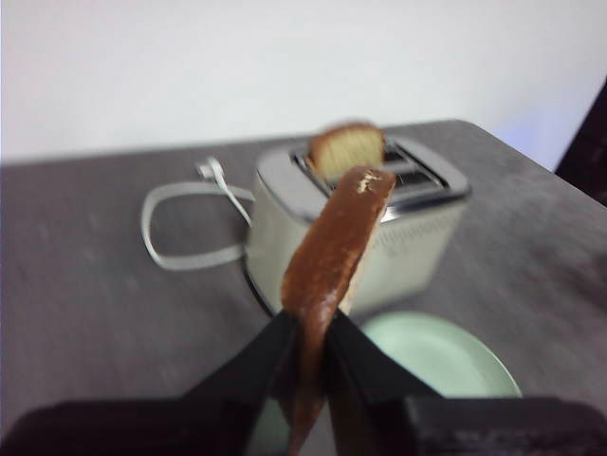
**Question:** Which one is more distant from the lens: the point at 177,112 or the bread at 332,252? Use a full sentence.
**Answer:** Of the two, the point at 177,112 and the bread at 332,252, the farther is the point at 177,112.

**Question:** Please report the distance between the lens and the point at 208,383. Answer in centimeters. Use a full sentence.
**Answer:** Relative to the camera, the point at 208,383 sits at a depth of 8.5 centimeters.

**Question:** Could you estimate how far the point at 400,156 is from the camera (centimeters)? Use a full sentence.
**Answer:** The estimated depth of the point at 400,156 from the camera is 55.1 centimeters.

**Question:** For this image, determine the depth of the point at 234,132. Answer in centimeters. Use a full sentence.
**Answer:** The distance between the lens and the point at 234,132 is 88.3 centimeters.

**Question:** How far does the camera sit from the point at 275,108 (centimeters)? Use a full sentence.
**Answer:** Measured from the camera, the point at 275,108 is 89.4 centimeters away.

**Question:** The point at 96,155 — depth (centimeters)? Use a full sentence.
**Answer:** From where the picture was taken, the point at 96,155 is about 76.2 centimeters away.

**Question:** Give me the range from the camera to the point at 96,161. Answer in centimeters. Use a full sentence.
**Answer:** Seen from the camera, the point at 96,161 lies at a depth of 74.8 centimeters.

